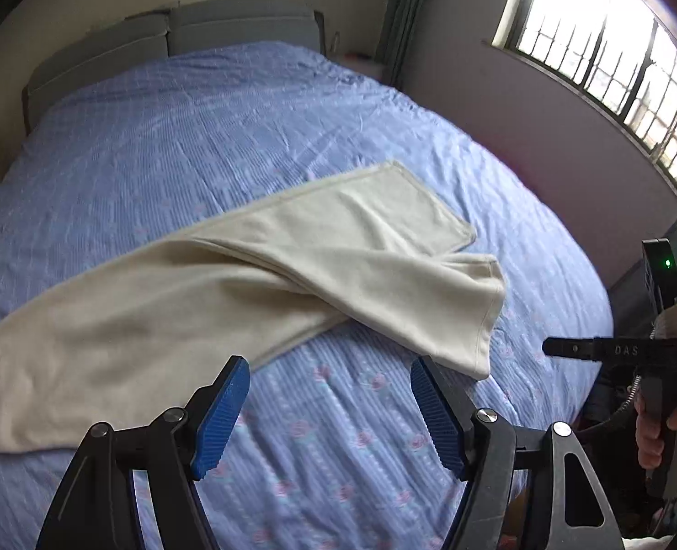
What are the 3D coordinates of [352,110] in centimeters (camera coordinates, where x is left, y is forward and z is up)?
(-4.4, 71.4, 47.6)

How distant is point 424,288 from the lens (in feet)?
1.177

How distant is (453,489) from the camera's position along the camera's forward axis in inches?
9.31

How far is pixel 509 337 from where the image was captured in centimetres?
36.1

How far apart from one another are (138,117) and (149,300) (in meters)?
0.676

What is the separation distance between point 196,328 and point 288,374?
112 millimetres

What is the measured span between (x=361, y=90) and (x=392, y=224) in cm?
73.6

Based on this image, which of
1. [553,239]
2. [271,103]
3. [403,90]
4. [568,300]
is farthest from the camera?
[403,90]

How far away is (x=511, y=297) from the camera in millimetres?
406

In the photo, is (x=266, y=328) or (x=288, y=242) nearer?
(x=266, y=328)

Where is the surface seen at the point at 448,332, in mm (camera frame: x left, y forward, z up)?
(-140, 334, -72)

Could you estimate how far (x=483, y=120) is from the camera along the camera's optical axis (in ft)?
4.343

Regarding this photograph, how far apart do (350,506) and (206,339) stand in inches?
9.21

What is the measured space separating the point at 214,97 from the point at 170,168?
0.418 metres

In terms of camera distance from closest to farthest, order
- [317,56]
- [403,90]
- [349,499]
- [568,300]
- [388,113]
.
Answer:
[349,499] → [568,300] → [388,113] → [317,56] → [403,90]

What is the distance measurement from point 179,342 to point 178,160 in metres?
0.382

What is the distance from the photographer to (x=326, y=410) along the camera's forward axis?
26.9 cm

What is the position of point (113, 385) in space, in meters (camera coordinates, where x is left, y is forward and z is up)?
(0.241, 0.212, -0.115)

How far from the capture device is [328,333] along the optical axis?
32.0 centimetres

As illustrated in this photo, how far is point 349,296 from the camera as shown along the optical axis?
0.324 metres

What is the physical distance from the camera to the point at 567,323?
40.1 centimetres

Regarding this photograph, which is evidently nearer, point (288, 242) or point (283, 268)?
point (283, 268)

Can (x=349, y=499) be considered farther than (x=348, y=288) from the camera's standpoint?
No
